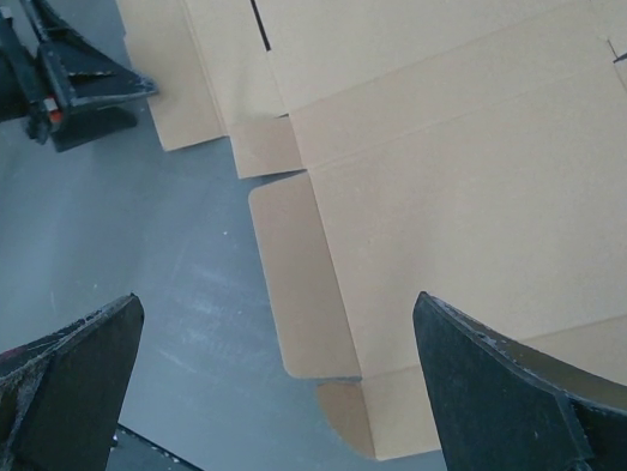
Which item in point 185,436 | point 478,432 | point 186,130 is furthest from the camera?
point 186,130

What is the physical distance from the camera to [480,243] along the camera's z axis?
36.7 centimetres

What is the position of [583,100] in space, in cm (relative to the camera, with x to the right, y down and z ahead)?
(20.9, -10.5, 37.5)

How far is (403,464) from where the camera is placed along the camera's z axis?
342 mm

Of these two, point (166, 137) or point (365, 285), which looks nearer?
point (365, 285)

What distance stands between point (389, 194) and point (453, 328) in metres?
0.282

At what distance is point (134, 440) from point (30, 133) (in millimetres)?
282

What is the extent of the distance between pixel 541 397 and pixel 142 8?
1.816ft

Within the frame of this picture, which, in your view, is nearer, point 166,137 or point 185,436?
point 185,436

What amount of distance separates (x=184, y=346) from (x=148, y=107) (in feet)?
0.809

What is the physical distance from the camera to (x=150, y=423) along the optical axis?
39.5cm

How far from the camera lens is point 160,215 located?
1.445 feet

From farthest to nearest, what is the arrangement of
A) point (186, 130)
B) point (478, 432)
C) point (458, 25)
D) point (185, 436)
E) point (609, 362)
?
point (186, 130), point (458, 25), point (185, 436), point (609, 362), point (478, 432)

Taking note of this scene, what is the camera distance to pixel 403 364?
35.9 cm

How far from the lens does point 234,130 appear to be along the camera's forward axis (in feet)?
1.454

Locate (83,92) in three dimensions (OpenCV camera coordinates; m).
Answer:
(-0.182, -0.113, 0.360)

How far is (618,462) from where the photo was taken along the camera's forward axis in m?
0.062

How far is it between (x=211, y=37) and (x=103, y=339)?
42.9 centimetres

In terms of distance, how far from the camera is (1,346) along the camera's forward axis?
1.481 feet

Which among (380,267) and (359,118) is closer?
(380,267)

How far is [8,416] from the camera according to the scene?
75 mm

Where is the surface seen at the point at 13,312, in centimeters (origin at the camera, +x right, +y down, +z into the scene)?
(-30.5, 7.8, 45.7)

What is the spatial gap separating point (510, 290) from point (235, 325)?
219 millimetres
